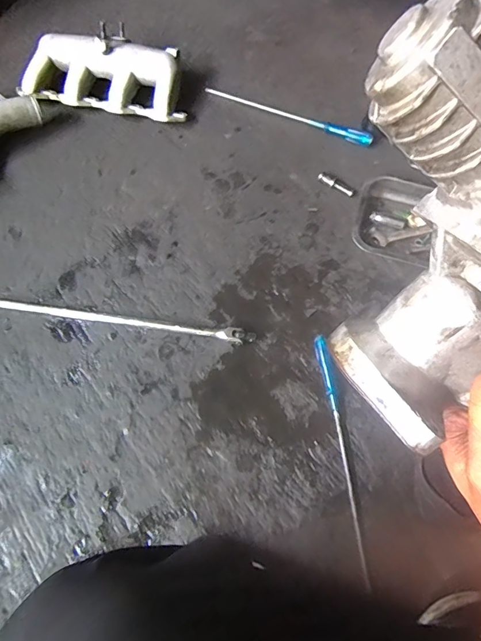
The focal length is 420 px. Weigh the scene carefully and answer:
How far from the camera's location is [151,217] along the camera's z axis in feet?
2.79

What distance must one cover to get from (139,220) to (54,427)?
1.387ft

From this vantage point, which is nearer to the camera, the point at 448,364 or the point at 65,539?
the point at 448,364

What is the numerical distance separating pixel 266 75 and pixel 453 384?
1.01 metres

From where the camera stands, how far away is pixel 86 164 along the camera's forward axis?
91.1cm

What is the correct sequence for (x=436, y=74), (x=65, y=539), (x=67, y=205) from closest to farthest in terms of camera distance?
(x=436, y=74) < (x=65, y=539) < (x=67, y=205)

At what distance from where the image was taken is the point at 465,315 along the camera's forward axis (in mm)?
176

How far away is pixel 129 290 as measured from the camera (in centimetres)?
79.2

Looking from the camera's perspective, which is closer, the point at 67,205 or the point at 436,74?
the point at 436,74

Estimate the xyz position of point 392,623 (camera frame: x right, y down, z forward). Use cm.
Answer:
(20.9, 41.7, 57.9)

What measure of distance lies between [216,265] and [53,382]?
1.179 ft

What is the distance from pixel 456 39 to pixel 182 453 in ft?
2.15

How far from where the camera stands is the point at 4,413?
2.373 ft

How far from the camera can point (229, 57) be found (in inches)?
39.69

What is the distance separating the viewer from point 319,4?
3.524ft

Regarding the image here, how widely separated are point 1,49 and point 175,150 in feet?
1.93

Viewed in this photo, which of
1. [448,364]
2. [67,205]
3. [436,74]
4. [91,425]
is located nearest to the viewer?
[436,74]

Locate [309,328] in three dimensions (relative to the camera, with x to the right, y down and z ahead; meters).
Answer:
(0.124, 0.014, 0.751)

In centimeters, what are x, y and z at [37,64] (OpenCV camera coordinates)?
(-45.1, -56.7, 93.1)

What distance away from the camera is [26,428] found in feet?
2.33

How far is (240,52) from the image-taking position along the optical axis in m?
1.01

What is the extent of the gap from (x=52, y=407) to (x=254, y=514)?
0.38 m

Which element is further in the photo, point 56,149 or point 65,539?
point 56,149
